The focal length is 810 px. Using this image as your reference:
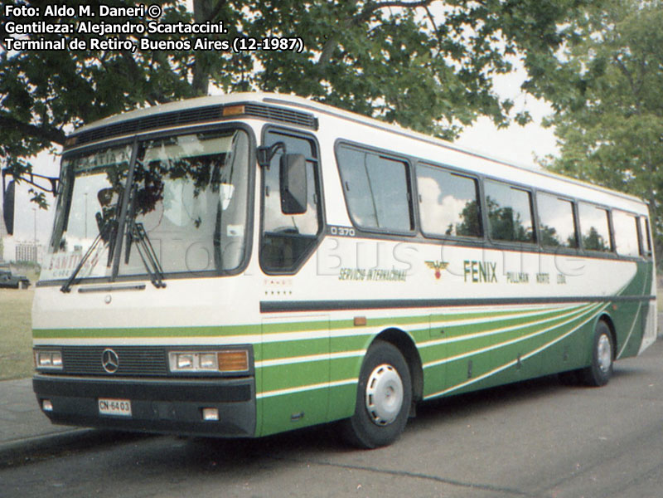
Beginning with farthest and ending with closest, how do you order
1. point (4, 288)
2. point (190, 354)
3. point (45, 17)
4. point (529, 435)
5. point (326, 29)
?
point (4, 288), point (326, 29), point (45, 17), point (529, 435), point (190, 354)

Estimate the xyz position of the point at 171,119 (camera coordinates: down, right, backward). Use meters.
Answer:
(-1.08, -1.35, -6.84)

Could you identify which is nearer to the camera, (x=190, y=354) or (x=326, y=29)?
(x=190, y=354)

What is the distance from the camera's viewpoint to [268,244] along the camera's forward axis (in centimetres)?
646

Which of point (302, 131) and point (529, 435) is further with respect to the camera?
point (529, 435)

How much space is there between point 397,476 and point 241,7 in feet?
31.3

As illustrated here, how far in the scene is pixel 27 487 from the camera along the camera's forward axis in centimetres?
646

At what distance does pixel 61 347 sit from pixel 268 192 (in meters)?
2.22

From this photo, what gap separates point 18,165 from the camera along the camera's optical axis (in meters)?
12.8

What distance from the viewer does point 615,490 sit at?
19.6 feet

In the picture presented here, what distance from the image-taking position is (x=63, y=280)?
6.95m

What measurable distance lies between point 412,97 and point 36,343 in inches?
341

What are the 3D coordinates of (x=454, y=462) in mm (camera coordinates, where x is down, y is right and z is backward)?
(1842, 1062, -7012)

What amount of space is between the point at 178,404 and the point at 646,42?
3201cm

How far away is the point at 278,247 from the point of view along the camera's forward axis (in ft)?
21.6

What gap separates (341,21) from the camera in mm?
13430

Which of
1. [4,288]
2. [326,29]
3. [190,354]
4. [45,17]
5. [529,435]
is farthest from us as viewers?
[4,288]

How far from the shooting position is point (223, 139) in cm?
656

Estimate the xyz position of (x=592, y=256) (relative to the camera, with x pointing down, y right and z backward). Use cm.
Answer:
(11, 406, -1261)

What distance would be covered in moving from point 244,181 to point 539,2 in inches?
401

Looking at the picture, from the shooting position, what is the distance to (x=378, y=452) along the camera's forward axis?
7.44 meters

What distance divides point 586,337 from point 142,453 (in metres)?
7.18

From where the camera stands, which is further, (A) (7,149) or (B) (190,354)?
(A) (7,149)
